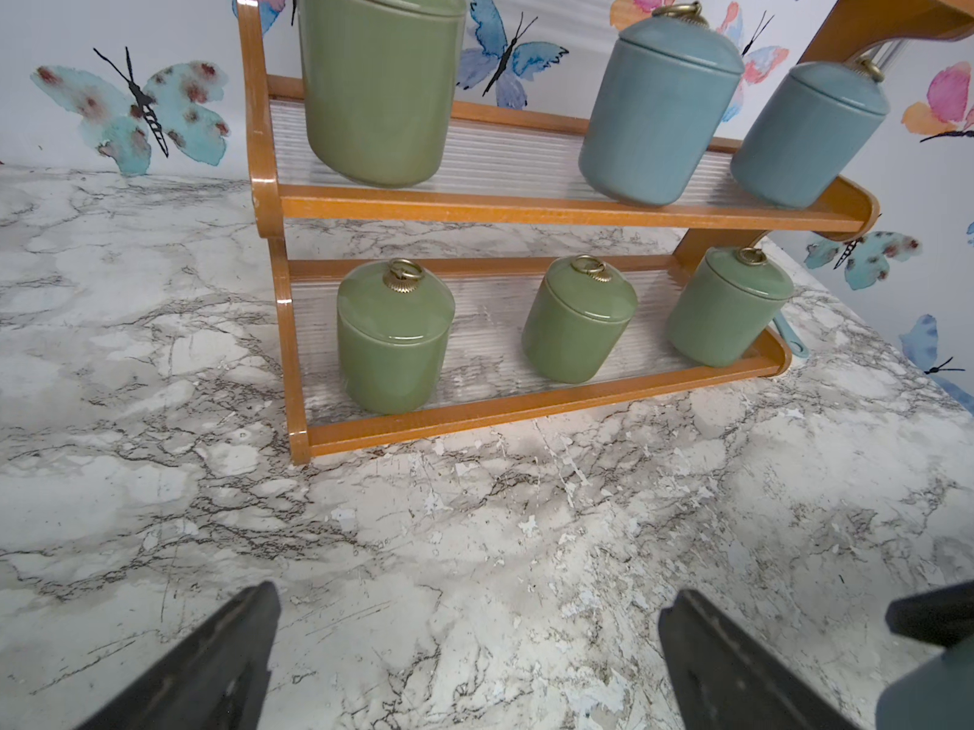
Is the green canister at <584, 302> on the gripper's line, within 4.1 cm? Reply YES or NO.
NO
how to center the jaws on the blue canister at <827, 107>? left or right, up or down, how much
25.9 cm to the right, 11.4 cm up
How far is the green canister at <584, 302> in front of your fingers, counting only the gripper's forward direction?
22.6 cm
